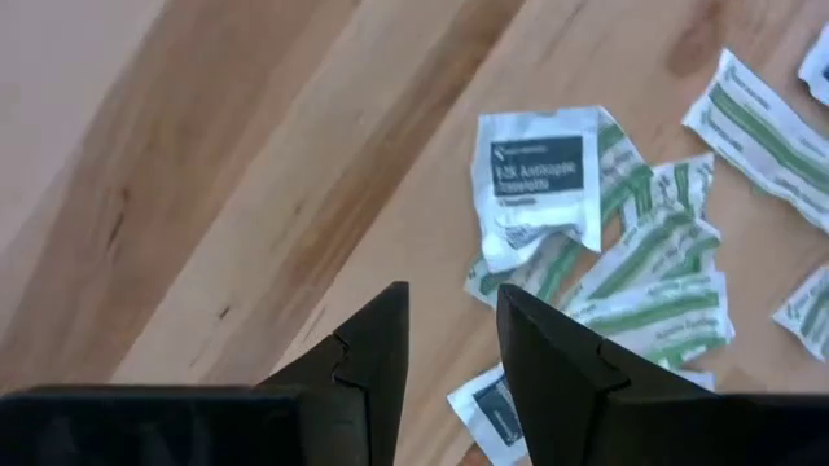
(1) How far ahead of the fingertips is the square packet near <536, 193>, measured along the gripper's pointing direction?
(A) 5.4 cm (B) 7.9 cm
Solution: (A)
(2) Give the depth of the green strip near <746, 121> relative to the camera.
(A) 64.4 cm (B) 33.0 cm (C) 16.9 cm
Solution: (C)
(3) Is the green strip near <746, 121> leftward or rightward of the gripper?
(A) right (B) left
Solution: (A)
(4) In image terms, is the square packet near <536, 193> left of the end effector?
(A) No (B) Yes
Solution: (A)
